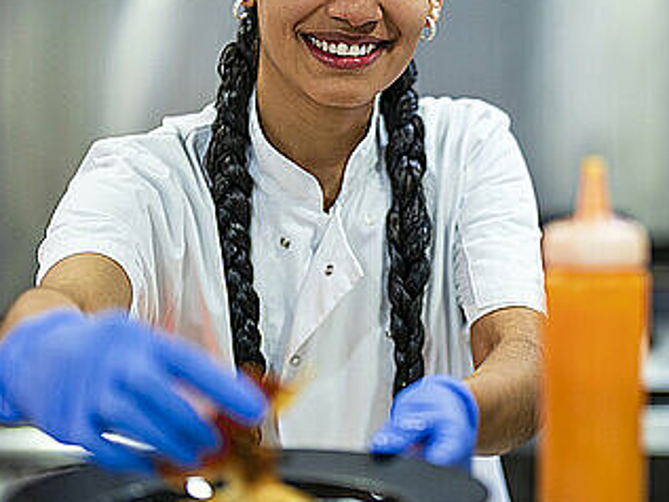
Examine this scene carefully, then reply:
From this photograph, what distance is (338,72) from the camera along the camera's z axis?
4.41 ft

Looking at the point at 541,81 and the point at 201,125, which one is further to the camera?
the point at 541,81

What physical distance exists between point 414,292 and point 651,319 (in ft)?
2.79

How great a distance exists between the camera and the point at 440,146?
151 centimetres

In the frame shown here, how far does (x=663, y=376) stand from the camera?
225cm

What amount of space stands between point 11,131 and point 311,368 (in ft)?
4.47

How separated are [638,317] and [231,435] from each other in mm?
247

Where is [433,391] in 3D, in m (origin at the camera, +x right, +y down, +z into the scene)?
(0.07, 0.10, 0.98)

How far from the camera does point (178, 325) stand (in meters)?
1.46

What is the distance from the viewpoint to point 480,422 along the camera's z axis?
114 centimetres

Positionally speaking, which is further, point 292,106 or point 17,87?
point 17,87

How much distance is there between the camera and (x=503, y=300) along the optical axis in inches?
54.0

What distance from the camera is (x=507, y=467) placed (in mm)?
2252

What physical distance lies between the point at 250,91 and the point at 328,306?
241 millimetres

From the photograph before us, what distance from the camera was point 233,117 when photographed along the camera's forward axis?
146cm

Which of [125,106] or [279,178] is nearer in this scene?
[279,178]

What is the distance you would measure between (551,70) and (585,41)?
0.09 metres

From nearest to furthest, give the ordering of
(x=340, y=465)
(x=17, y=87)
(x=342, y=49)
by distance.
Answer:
(x=340, y=465) → (x=342, y=49) → (x=17, y=87)

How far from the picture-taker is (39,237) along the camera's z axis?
2.64 meters

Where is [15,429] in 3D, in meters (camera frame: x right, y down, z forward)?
(-0.46, 0.26, 2.15)

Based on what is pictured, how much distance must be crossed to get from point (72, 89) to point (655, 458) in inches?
48.6

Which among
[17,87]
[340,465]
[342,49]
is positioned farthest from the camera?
[17,87]

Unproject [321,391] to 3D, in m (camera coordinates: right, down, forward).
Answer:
(-0.01, 0.14, 1.49)
